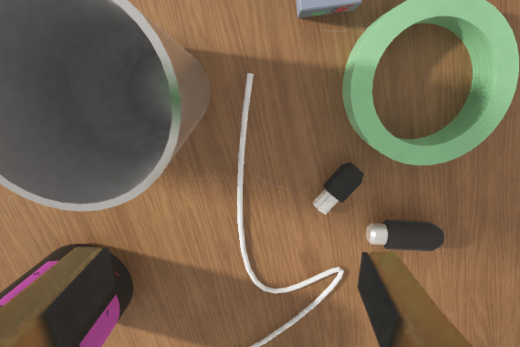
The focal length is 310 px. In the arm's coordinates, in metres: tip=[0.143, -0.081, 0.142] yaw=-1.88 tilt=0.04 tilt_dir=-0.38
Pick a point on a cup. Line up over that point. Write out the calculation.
Cup: pixel (80, 89)
Spot straight below the gripper: (258, 155)
Gap right in the picture ≈ -0.092 m
Gap up in the picture ≈ 0.046 m
Picture right, in the arm's axes = (cos(yaw), sin(yaw)) = (cos(-1.88), sin(-1.88)) = (-0.304, -0.953)
Picture up, in the arm's axes = (-sin(yaw), cos(yaw)) = (0.953, -0.304)
Move = gap right · picture right + gap up · picture up = -0.092 · (-0.304, -0.953) + 0.046 · (0.953, -0.304) = (0.072, 0.074) m
New position = tip + move = (0.143, -0.081) + (0.072, 0.074) = (0.215, -0.007) m
Length of the move = √(0.072² + 0.074²) = 0.103 m
Already lined up (within 0.02 m)? 0.103 ≥ 0.02, so no
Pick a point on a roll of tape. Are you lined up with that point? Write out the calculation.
Roll of tape: pixel (486, 82)
Spot straight below the gripper: (258, 155)
Gap right in the picture ≈ 0.145 m
Gap up in the picture ≈ 0.055 m
Picture right, in the arm's axes = (cos(yaw), sin(yaw)) = (cos(-1.88), sin(-1.88)) = (-0.304, -0.953)
Picture up, in the arm's axes = (-sin(yaw), cos(yaw)) = (0.953, -0.304)
Move = gap right · picture right + gap up · picture up = 0.145 · (-0.304, -0.953) + 0.055 · (0.953, -0.304) = (0.008, -0.155) m
New position = tip + move = (0.143, -0.081) + (0.008, -0.155) = (0.151, -0.236) m
Length of the move = √(0.008² + (-0.155)²) = 0.155 m
Lined up (within 0.02 m)? 0.155 ≥ 0.02, so no
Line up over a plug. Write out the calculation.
Plug: pixel (338, 187)
Spot straight below the gripper: (258, 155)
Gap right in the picture ≈ 0.058 m
Gap up in the picture ≈ -0.019 m
Picture right, in the arm's axes = (cos(yaw), sin(yaw)) = (cos(-1.88), sin(-1.88)) = (-0.304, -0.953)
Picture up, in the arm's axes = (-sin(yaw), cos(yaw)) = (0.953, -0.304)
Move = gap right · picture right + gap up · picture up = 0.058 · (-0.304, -0.953) + (-0.019) · (0.953, -0.304) = (-0.036, -0.049) m
New position = tip + move = (0.143, -0.081) + (-0.036, -0.049) = (0.107, -0.130) m
Length of the move = √((-0.036)² + (-0.049)²) = 0.061 m
Already lined up (within 0.02 m)? 0.061 ≥ 0.02, so no
